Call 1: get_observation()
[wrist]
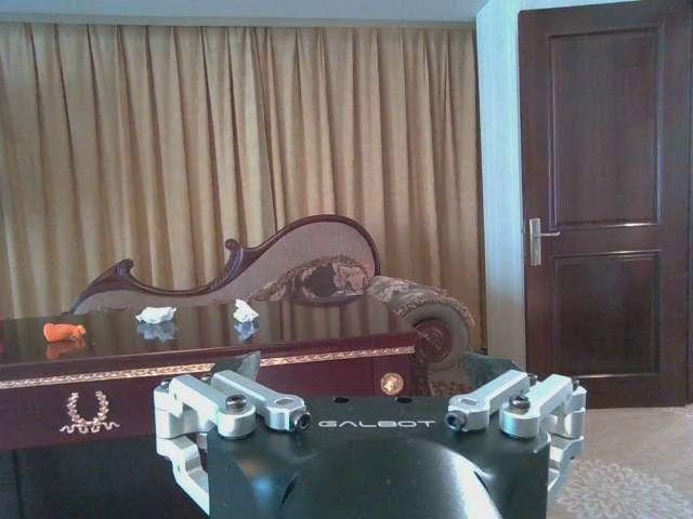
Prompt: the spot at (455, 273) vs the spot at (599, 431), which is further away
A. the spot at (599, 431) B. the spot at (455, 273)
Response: B

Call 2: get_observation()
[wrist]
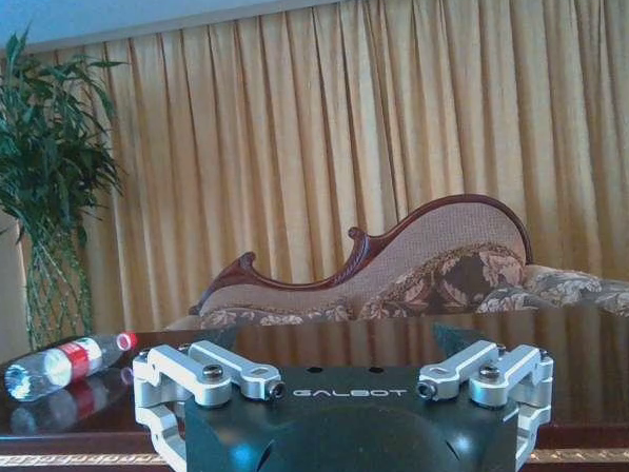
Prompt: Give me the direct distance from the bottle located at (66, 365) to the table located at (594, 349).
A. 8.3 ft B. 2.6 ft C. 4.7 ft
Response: B

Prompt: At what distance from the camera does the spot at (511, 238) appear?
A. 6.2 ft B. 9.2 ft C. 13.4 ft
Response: A

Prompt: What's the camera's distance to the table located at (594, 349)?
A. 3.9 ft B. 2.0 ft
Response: B

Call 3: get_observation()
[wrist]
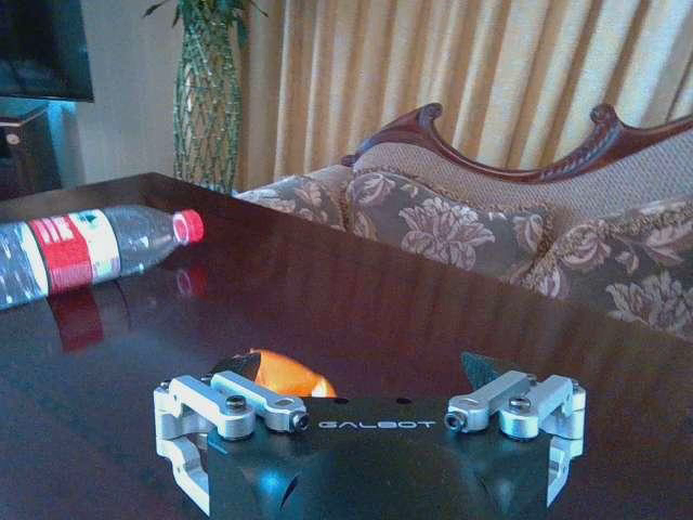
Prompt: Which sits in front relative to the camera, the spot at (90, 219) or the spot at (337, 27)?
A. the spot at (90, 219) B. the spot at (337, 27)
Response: A

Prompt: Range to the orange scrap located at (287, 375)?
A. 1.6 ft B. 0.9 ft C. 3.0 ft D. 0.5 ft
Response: B

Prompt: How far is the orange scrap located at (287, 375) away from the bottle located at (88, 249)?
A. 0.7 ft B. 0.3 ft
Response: A

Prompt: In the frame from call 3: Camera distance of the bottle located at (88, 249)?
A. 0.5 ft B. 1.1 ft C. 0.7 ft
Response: B

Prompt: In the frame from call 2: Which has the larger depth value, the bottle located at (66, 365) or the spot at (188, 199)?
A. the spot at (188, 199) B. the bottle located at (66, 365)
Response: A

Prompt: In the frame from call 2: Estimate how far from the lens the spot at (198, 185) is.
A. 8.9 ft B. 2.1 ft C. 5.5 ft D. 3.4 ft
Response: A

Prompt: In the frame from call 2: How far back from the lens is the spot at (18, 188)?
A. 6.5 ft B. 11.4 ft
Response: A

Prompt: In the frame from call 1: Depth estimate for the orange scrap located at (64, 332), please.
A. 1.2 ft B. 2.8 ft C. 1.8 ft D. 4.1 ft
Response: B

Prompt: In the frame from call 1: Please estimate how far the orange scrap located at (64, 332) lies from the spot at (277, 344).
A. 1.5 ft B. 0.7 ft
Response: A

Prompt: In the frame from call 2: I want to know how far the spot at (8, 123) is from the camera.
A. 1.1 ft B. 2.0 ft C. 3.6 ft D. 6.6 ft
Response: D

